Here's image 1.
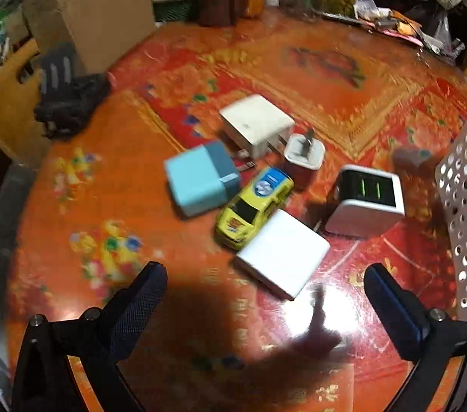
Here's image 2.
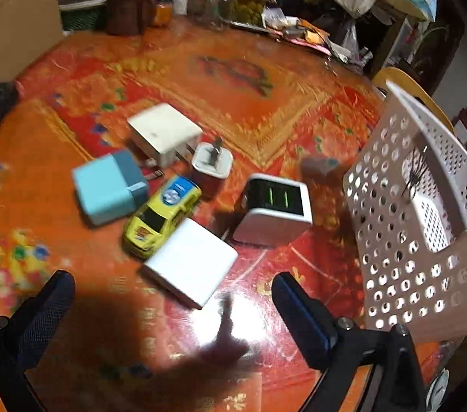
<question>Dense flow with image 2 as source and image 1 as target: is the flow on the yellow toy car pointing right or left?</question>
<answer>right</answer>
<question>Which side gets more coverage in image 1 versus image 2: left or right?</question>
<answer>left</answer>
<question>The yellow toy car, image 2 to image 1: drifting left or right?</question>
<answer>right</answer>
